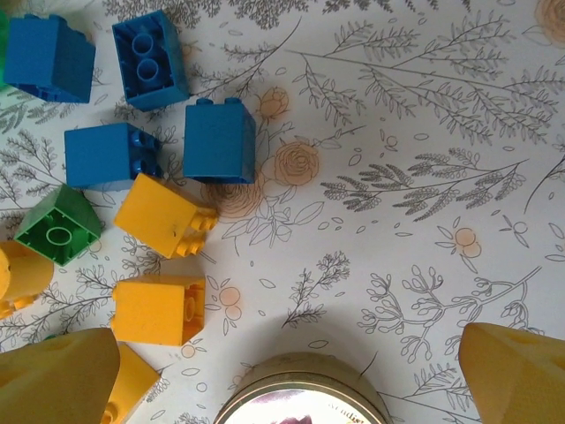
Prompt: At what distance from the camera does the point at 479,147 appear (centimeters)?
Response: Approx. 19.2 cm

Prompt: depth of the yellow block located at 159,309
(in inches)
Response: Approx. 7.1 in

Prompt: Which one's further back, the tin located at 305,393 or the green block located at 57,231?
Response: The green block

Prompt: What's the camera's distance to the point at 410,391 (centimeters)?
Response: Approx. 19.0 cm

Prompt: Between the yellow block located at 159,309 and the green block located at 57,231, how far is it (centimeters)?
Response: Approx. 8.5 cm

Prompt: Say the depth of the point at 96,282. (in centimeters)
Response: Approx. 21.8 cm

